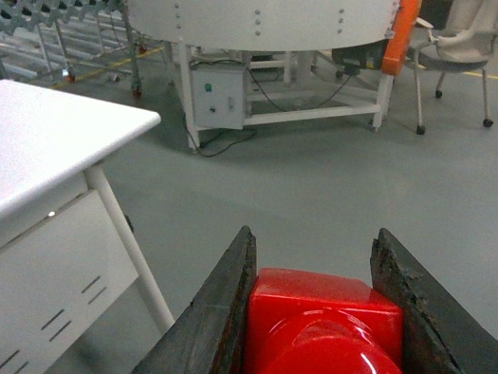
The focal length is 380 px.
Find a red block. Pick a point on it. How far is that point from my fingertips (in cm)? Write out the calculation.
Where the fingertips would meet: at (309, 241), depth ≈ 10.1 cm
Red block: at (314, 322), depth ≈ 7.3 cm
Forward = object depth - fingertip depth = 7.3 - 10.1 = -2.8 cm
Right of the fingertips ≈ -0.2 cm
Down from the fingertips ≈ 0.9 cm
Total distance = sqrt(forward^2 + right^2 + down^2) = sqrt((-2.8)^2 + (-0.2)^2 + 0.9^2) = 2.9 cm
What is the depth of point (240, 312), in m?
0.074
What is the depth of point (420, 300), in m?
0.071
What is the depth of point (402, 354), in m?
0.076
